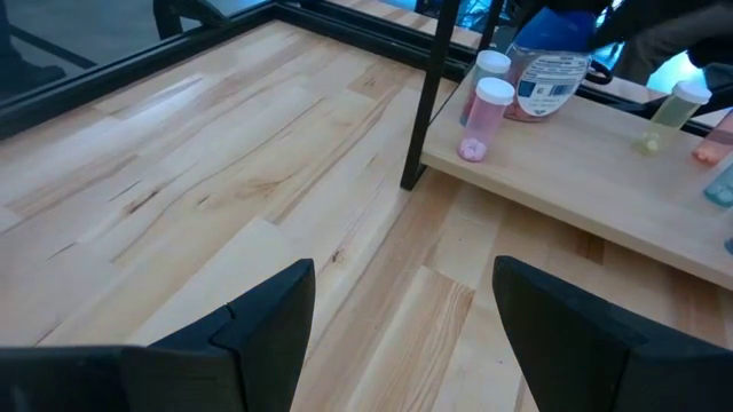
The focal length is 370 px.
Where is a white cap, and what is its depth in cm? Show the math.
Pixel: (495, 90)
Edges: (476, 86), (513, 95)
Apparent size = √((513 - 476)² + (95 - 86)²) = 38 px
Physical size ≈ 2.6 cm
Distance = focal length · physical size / apparent size = 370 · 2.6 / 38 = 25.3 cm
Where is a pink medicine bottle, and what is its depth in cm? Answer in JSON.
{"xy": [714, 149], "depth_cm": 33.5}
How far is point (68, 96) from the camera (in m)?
0.349
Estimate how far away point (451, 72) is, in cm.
48.1
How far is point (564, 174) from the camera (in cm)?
30.4
